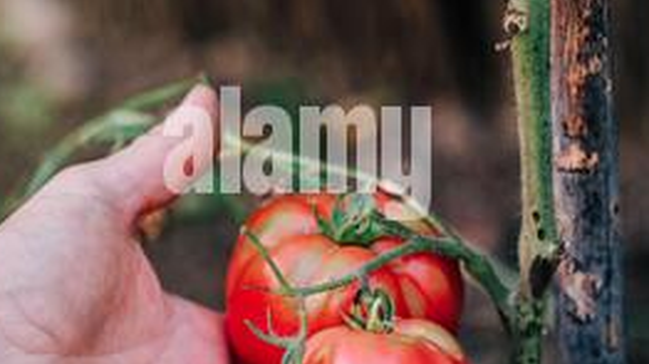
> Is the separation between point (x=442, y=360) and the camera under 50 cm? (yes/no)
no
> Check: point (x=87, y=323) nearer than 100 cm to camera? (yes/no)
yes
> Find the real distance, not the image one, between the cluster of tomatoes near (x=352, y=342) and the ripe red tomato near (x=318, y=266). Reply in plain English.
About 3.8 cm.
> Could you tell me how far apart point (x=87, y=323) and point (x=598, y=308) really are? Reply in plain English.
Around 17.4 cm, point to point.
> Camera-to-ripe red tomato near (x=318, y=266) range? Reply in plain English.
It's about 65.6 cm away.
> What's the depth of the cluster of tomatoes in this frame? Reply in plain English.
I'd say 62.7 cm.
> What depth would a depth sensor at the camera report for point (x=598, y=308)? Reply in plain English.
65.2 cm.
> Quick one: depth of point (x=288, y=236)? Reply in plain English.
It's about 67.1 cm away.
